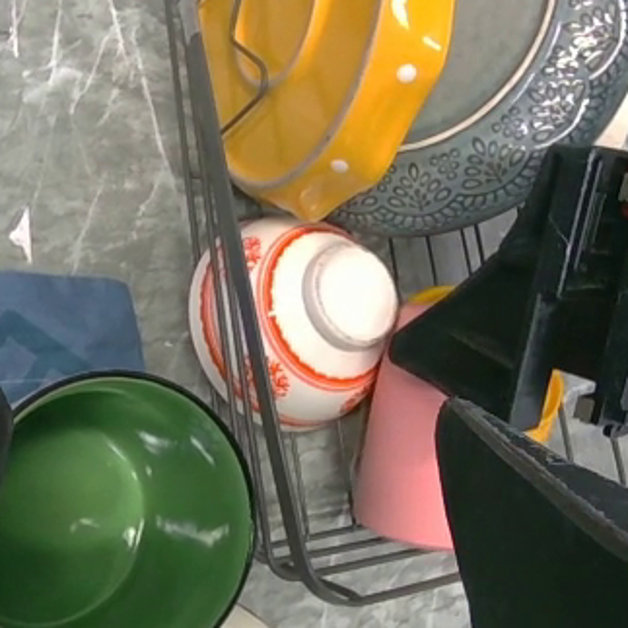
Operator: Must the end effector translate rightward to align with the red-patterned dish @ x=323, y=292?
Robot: yes
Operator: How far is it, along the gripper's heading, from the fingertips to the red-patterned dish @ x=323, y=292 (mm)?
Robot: about 150 mm
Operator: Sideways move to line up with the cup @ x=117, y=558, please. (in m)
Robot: left: 0.054 m
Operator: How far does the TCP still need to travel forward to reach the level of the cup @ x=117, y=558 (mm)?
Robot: about 53 mm
